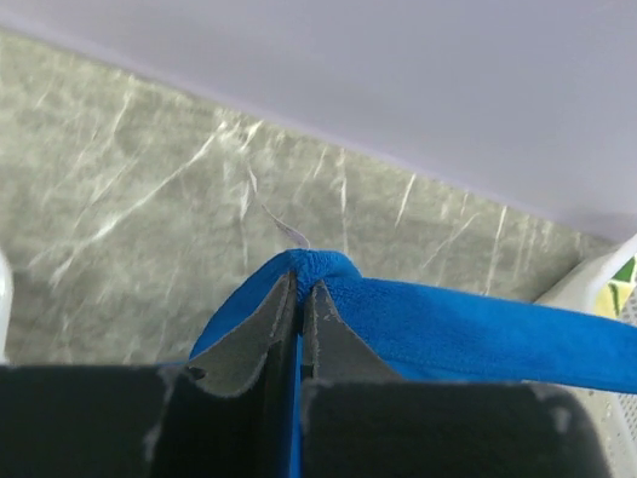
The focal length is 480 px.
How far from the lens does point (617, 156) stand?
443 mm

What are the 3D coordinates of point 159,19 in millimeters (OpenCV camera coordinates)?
(-104, -143, 306)

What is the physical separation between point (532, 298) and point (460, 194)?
166 millimetres

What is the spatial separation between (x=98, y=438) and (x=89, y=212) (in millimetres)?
329

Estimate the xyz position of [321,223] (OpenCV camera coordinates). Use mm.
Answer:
(3, -14, 427)

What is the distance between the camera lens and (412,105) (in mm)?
385

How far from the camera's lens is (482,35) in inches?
11.58

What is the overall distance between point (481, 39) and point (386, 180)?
193 millimetres

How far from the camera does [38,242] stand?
1.008 feet

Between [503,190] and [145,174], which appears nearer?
[145,174]

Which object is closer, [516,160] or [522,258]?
[516,160]

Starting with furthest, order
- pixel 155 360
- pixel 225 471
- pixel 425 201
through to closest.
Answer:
pixel 425 201 → pixel 155 360 → pixel 225 471

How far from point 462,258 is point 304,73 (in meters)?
0.278

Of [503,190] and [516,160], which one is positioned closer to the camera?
[516,160]

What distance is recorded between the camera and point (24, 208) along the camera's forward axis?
30.5 cm

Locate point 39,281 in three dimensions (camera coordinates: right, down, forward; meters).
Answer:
(-0.180, 0.027, 0.305)

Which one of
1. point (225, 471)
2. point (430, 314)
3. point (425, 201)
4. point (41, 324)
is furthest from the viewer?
point (425, 201)

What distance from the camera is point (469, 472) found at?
30 mm

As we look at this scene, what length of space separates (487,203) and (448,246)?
88 millimetres

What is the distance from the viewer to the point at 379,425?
0.104 feet

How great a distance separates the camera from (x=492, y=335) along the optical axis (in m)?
0.191

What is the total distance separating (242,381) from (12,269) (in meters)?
0.291

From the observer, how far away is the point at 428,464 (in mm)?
30
